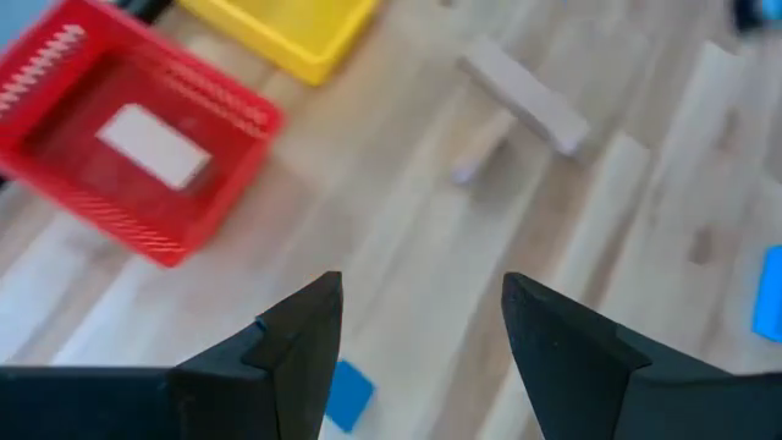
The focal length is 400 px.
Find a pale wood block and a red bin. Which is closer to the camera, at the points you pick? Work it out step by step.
Pale wood block: pixel (539, 105), depth ≈ 32.4 cm
Red bin: pixel (91, 67), depth ≈ 26.9 cm
Compare the depths: 26.9 < 32.4
Closer: red bin
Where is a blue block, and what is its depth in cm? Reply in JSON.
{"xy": [351, 385], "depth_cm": 25.9}
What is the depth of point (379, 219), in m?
0.295
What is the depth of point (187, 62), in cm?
24.2
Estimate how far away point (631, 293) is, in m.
0.316
